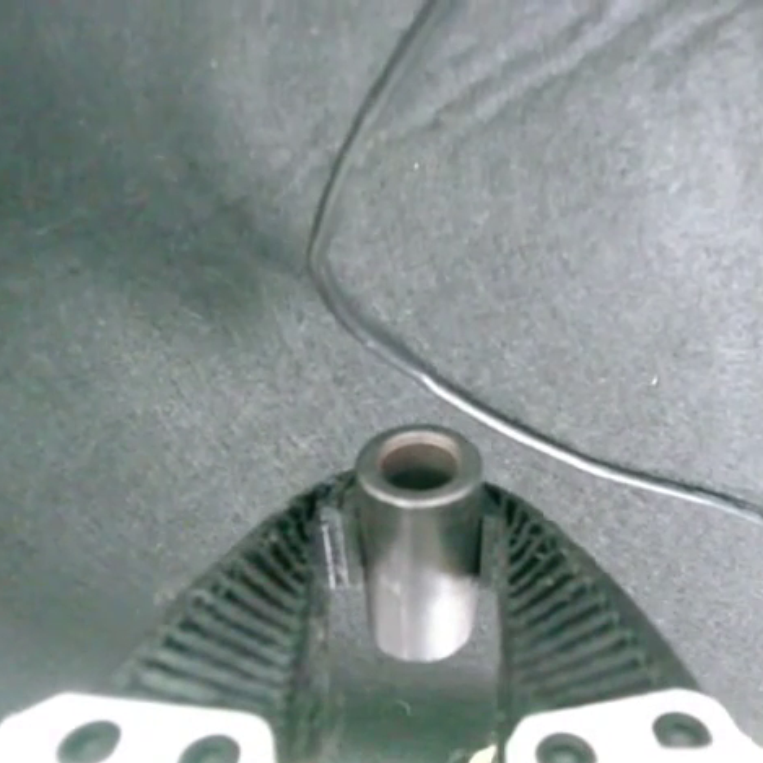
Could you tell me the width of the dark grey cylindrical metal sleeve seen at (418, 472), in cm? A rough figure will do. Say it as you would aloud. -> Two centimetres
